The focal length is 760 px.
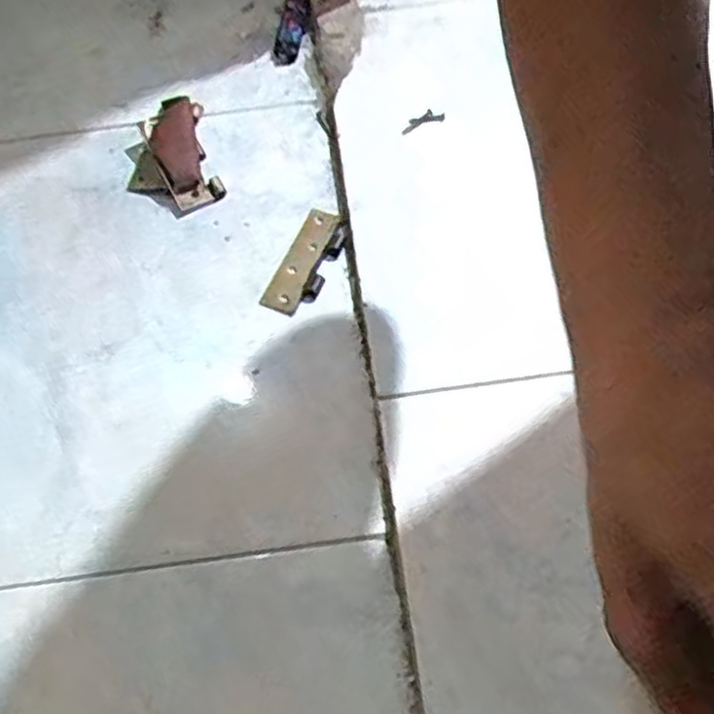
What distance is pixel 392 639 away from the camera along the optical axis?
1.559 feet

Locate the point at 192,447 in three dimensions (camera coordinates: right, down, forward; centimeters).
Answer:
(-11.7, 6.5, 54.1)

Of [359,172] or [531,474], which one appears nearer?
[531,474]

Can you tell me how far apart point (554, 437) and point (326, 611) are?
191 mm

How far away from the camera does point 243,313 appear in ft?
1.950

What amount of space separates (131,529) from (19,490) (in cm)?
8.8

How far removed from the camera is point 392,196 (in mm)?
633

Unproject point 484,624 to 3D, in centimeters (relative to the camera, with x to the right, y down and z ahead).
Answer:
(7.9, 16.5, 47.0)

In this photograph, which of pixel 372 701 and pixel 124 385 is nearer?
pixel 372 701

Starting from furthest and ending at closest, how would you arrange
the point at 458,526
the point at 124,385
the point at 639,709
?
the point at 124,385, the point at 458,526, the point at 639,709

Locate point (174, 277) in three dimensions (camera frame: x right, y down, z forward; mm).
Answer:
(-148, -65, 620)

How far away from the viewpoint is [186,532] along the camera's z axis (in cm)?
51.0

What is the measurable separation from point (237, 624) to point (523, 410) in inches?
9.41

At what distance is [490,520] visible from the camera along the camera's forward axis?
49.7 cm

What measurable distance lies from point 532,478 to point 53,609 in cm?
32.6

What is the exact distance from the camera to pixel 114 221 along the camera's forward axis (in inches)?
25.36

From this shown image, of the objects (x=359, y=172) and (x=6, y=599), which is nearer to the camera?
(x=6, y=599)

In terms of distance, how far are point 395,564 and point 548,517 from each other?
0.104m

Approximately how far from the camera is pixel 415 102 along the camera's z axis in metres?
0.664

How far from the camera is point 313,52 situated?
73.3 cm

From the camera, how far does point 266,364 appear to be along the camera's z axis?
0.570 m

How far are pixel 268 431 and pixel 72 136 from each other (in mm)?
338

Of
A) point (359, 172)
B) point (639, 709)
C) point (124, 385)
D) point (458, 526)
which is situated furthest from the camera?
point (359, 172)
